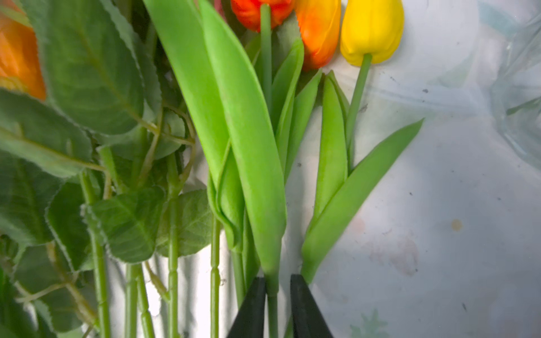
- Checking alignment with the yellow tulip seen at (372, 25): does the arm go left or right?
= right
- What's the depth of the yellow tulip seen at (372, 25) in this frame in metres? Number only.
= 0.104
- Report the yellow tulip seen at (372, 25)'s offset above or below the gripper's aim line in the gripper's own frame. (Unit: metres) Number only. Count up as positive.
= 0.110
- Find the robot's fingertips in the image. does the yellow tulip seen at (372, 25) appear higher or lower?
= higher
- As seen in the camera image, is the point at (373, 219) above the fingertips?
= yes
